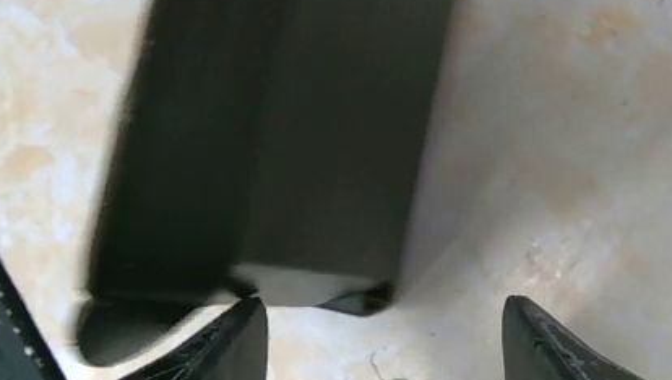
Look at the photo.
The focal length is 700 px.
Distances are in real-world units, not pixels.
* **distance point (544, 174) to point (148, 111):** 5 in.
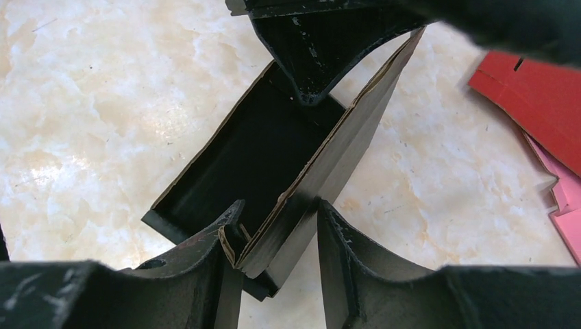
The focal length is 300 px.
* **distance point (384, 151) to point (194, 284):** 8 in.
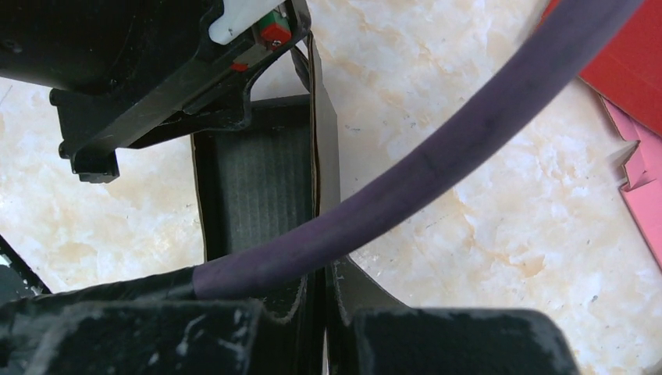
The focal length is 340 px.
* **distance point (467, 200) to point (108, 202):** 10 in.
